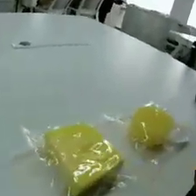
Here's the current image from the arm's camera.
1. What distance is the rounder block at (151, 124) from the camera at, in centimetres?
~30.0 centimeters
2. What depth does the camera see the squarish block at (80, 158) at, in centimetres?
~20.6 centimeters
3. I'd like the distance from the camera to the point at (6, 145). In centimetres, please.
~23.5 centimeters
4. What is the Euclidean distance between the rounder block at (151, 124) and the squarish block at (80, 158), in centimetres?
~14.6 centimeters
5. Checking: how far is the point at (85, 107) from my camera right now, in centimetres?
~36.4 centimeters
